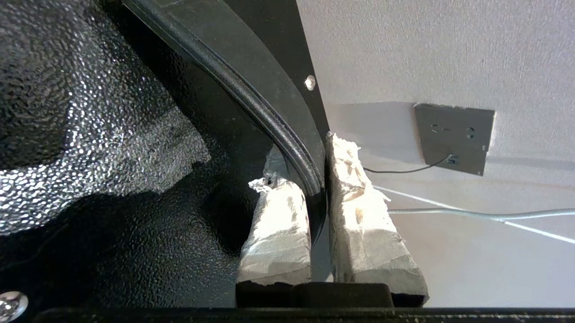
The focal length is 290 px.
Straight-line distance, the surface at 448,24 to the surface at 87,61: 0.275 metres.
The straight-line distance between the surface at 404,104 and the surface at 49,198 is 0.367 metres.
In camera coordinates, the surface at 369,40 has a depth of 0.301 metres.
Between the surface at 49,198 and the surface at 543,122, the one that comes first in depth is the surface at 49,198.
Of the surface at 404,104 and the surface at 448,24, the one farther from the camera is the surface at 404,104.
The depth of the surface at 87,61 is 0.100 metres.
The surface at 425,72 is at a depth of 0.311 metres.
